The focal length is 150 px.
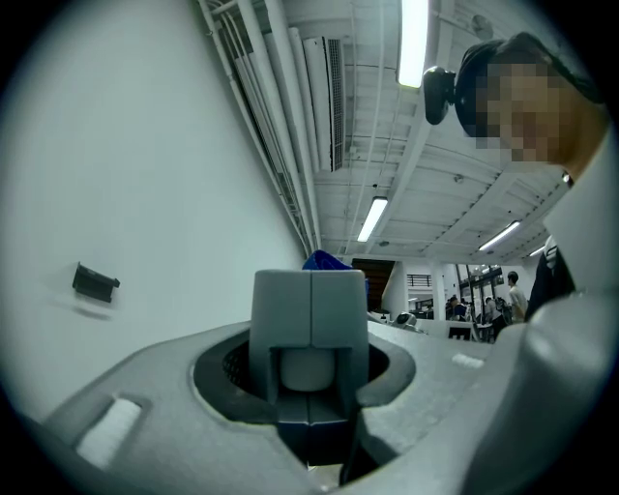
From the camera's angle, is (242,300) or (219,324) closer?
(219,324)

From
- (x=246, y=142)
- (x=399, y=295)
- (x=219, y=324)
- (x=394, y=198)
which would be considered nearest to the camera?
(x=219, y=324)

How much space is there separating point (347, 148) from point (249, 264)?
67.59 inches

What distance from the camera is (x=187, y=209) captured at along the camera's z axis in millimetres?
717

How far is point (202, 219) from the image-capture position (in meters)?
0.846

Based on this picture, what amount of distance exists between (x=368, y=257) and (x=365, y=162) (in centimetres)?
263.6

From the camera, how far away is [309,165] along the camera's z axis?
1.447 meters

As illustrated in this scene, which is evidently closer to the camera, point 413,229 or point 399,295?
point 413,229

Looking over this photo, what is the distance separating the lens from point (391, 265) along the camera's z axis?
3.914 metres

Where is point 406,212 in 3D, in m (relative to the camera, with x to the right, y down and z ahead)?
(1.815, -0.600, 2.283)

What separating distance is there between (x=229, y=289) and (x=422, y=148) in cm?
230.2

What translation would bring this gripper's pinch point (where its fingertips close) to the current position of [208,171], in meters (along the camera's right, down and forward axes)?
(-0.671, -0.561, 0.721)

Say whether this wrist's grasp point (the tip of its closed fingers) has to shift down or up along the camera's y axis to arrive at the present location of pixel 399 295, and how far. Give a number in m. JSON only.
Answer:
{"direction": "down", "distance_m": 1.265}

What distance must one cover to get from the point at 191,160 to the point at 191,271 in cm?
68.7

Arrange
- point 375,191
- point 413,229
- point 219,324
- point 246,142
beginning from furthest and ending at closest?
point 413,229 → point 375,191 → point 246,142 → point 219,324

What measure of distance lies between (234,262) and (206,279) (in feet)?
1.082

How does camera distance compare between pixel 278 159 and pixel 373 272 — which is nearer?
pixel 278 159

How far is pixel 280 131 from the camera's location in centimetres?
110.8

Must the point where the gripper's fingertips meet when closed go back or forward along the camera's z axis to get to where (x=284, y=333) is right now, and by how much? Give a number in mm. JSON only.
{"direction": "back", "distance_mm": 43}

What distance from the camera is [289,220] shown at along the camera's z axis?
8.481 feet

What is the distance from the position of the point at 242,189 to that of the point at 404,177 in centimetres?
182.4

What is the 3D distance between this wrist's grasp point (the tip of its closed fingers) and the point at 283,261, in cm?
234.4

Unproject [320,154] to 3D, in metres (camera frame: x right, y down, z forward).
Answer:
(0.166, -0.999, 1.439)

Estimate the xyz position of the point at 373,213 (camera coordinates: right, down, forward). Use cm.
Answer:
(97.4, -46.3, 194.6)

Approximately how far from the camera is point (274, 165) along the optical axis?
1583mm

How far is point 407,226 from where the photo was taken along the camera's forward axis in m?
2.644

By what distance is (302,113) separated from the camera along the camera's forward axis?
967 mm
